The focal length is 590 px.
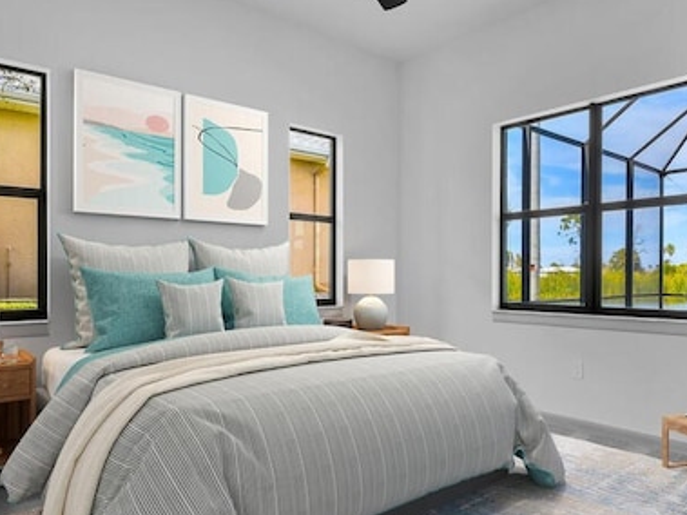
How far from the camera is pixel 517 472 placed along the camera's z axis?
9.90 ft

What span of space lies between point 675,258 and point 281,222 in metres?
2.84

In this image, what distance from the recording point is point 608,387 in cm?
387

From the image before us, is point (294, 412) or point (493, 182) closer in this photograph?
point (294, 412)

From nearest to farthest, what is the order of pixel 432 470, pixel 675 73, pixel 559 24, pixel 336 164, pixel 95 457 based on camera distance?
pixel 95 457 < pixel 432 470 < pixel 675 73 < pixel 559 24 < pixel 336 164

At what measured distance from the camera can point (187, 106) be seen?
13.6ft

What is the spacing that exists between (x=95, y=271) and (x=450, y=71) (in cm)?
336

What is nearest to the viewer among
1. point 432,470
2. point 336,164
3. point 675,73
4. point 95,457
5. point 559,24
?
point 95,457

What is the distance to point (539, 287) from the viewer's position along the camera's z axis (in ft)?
15.0

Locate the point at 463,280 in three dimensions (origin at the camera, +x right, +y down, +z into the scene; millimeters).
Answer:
(1024, 195, 4920)

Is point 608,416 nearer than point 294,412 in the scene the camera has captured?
No

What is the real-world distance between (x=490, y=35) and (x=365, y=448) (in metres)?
3.78

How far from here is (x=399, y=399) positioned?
232cm

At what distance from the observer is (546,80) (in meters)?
4.35

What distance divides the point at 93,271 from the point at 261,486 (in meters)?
1.92

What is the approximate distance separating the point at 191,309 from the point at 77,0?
210cm

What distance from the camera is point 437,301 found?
514cm

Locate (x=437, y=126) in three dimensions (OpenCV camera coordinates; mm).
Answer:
(847, -1163, 5211)

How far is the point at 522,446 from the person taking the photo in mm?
2766

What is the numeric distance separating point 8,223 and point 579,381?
3803 mm

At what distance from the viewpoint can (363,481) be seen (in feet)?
6.87

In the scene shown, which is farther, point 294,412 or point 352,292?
point 352,292

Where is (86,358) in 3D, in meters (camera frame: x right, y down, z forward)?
(-1.23, 0.49, 2.90)
